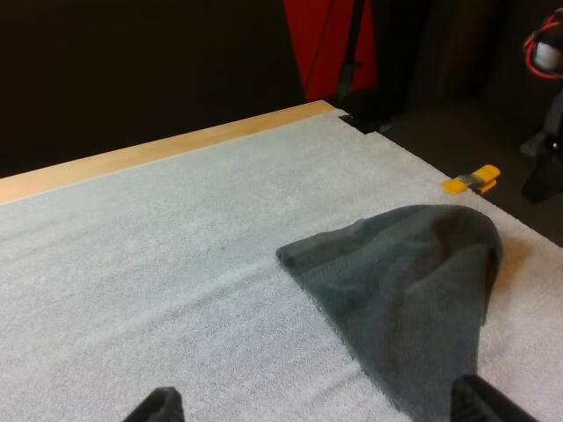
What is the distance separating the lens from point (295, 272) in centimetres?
58.4

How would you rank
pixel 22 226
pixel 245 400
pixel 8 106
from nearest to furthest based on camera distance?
pixel 245 400 → pixel 22 226 → pixel 8 106

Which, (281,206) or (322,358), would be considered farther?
(281,206)

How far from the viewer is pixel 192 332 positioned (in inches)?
19.78

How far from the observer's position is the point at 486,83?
1388 mm

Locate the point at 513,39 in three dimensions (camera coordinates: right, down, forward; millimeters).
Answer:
(523, -433, 1288)

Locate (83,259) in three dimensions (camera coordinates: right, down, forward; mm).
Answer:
(-224, 42, 575)

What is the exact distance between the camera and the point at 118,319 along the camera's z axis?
508mm

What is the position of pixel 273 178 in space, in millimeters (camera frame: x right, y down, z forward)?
(-29, -60, 756)

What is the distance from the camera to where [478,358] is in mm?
517

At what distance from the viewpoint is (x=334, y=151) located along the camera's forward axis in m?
0.838

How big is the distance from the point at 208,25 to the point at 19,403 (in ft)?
2.579

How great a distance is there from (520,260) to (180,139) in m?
0.507

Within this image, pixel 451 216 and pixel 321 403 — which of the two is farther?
pixel 451 216

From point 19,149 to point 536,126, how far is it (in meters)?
1.142

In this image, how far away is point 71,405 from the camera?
0.428m

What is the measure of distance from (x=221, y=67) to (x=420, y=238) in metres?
0.637

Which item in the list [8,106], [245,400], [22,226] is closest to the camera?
[245,400]

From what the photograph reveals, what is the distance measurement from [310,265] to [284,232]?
0.072 m

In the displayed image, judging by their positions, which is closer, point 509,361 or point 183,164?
point 509,361

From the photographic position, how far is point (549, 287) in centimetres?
61.6

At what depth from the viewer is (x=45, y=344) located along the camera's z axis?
0.478 m

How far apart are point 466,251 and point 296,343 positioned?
0.806 ft
